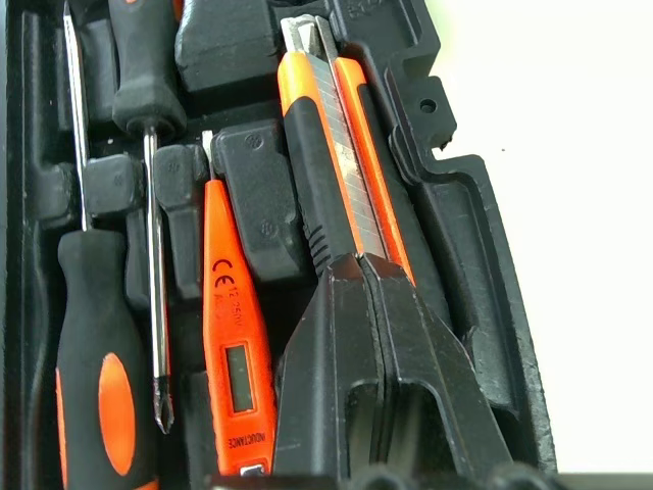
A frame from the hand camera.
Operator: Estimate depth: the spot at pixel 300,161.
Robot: 11.8 cm
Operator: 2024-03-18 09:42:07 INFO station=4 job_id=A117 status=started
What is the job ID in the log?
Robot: The job ID in the log is A117.
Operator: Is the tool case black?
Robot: Yes, the tool case is black.
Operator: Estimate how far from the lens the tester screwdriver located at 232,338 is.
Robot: 10.9 cm
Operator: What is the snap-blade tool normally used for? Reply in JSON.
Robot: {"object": "utility knife", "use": "cutting materials such as cardboard, paper or tape"}
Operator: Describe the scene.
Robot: A black moulded tool case holds several black and orange hand tools, including screwdrivers, a voltage tester and a utility knife. Dark gripper jaws reach in from the bottom edge, over the knife. The surface to the right of the case is plain white.
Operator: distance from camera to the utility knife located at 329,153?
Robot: 11.5 cm
